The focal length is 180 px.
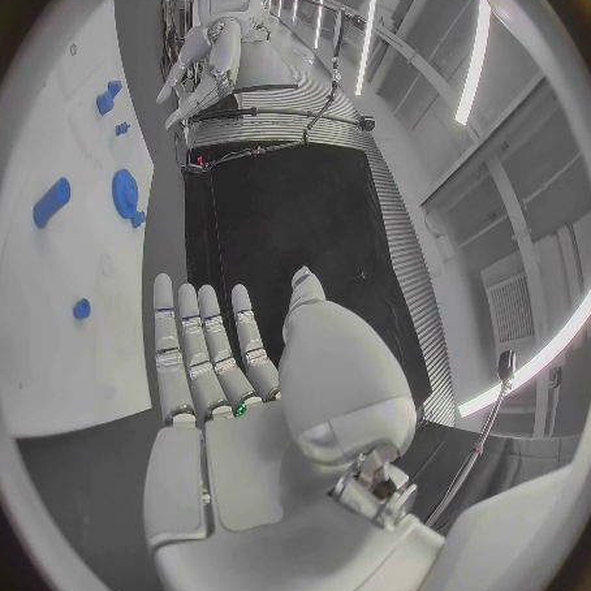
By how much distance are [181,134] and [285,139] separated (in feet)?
2.507

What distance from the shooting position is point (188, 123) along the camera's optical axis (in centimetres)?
61.6

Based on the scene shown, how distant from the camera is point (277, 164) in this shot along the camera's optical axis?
108.4cm

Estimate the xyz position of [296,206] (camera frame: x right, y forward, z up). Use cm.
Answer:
(0.4, 108.3, 46.2)

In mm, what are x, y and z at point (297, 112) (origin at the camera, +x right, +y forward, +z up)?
(10, 801, 839)

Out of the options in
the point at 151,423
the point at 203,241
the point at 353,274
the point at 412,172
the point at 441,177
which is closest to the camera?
the point at 151,423

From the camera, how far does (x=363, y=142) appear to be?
4.981 ft

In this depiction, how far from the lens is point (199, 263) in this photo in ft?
2.964

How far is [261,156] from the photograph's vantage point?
1.046 m

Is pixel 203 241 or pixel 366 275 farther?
pixel 366 275

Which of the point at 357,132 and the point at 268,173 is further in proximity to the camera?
the point at 357,132

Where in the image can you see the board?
(42, 349)

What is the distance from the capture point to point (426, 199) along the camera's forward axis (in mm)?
1610

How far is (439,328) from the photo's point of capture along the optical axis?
138.1cm

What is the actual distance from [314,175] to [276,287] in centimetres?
71.5

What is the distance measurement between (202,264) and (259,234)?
36.0 cm

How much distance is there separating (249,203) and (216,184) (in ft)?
0.799

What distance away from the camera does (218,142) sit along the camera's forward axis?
92.5 cm
